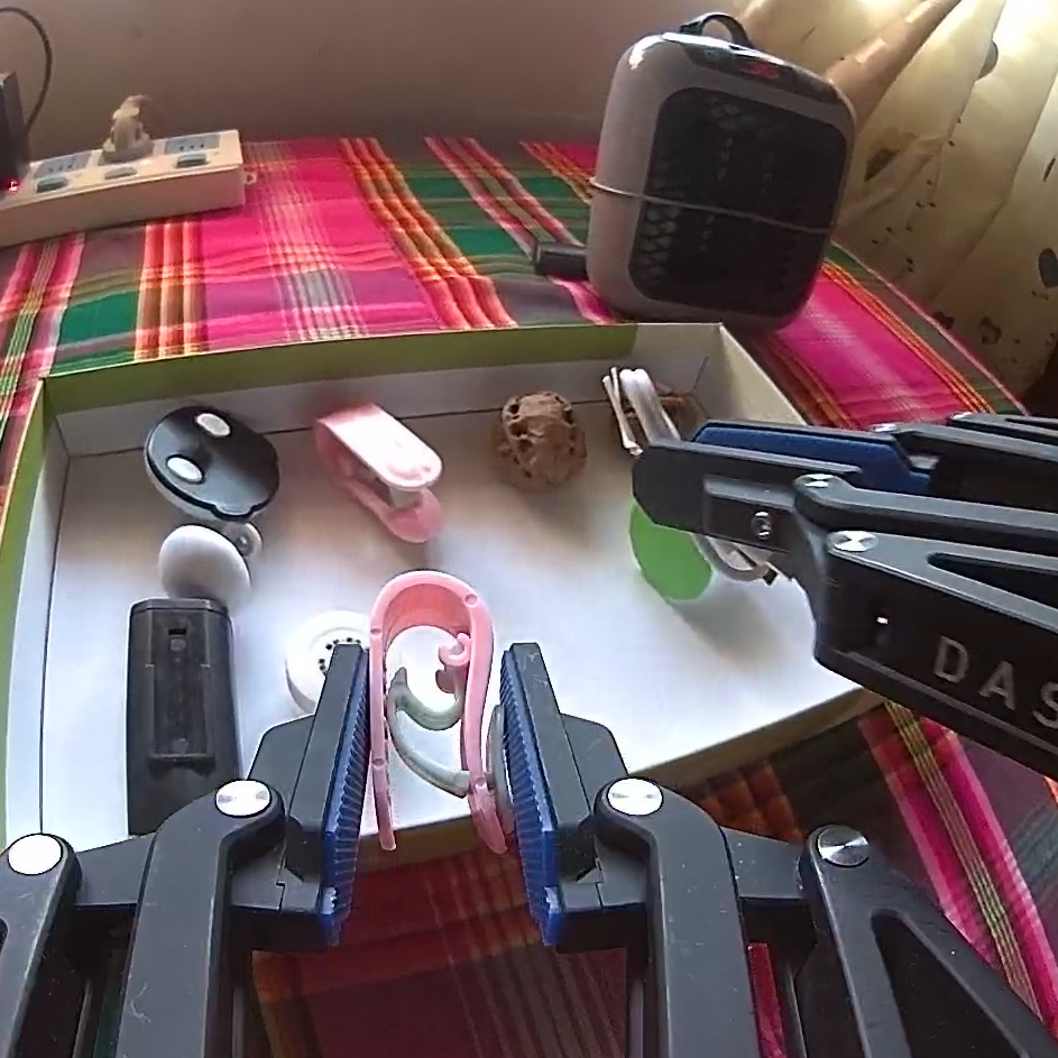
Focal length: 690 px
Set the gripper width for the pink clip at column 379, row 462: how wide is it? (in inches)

Something like 1.0 inches.

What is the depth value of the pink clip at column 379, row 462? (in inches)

The camera is 7.3 inches from the pink clip at column 379, row 462.

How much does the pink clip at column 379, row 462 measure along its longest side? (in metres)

around 0.044 metres

